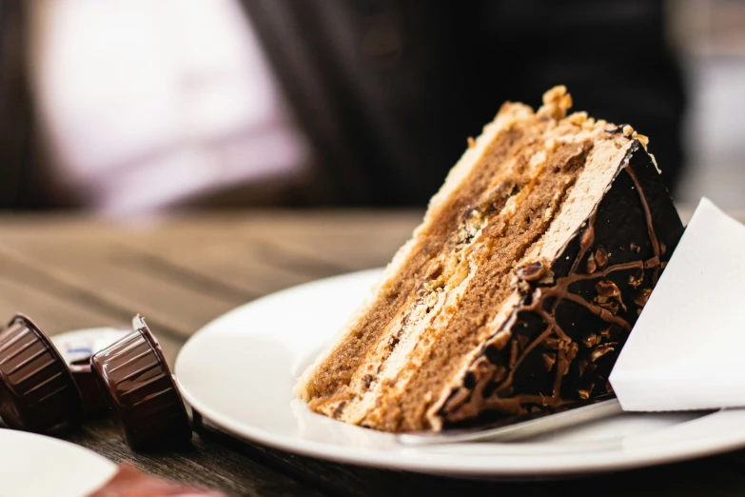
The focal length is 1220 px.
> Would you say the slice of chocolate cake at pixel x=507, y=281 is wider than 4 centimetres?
yes
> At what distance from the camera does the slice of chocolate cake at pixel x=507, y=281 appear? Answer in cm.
about 34.0 centimetres
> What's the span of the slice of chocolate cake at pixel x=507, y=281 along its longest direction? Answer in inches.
about 4.3 inches
